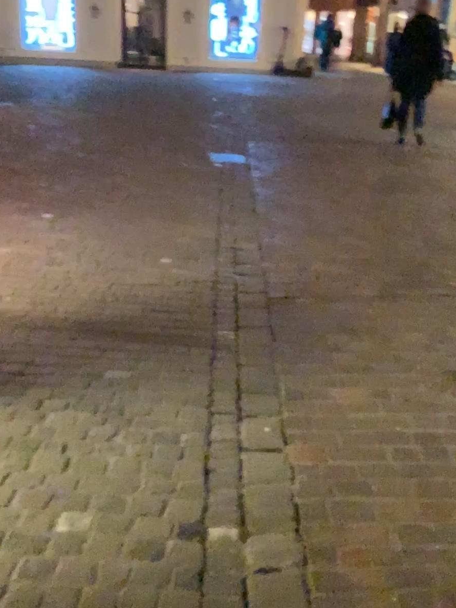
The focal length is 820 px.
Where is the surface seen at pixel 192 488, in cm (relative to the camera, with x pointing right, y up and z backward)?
(-10, -55, -241)

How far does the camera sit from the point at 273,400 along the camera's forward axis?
2993 millimetres

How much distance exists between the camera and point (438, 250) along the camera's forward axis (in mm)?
4941

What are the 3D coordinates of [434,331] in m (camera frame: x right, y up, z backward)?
(0.92, -0.12, -3.65)

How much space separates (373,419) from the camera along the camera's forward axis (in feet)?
9.33

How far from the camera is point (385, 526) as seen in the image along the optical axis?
2.23m

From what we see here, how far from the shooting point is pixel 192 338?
355cm

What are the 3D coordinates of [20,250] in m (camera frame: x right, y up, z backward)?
(-1.16, 0.30, -4.61)

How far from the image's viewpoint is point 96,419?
280 centimetres

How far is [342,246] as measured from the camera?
4.99m

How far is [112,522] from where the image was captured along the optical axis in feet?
7.28

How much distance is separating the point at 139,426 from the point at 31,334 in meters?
0.93

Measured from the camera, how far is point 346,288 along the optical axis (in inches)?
166
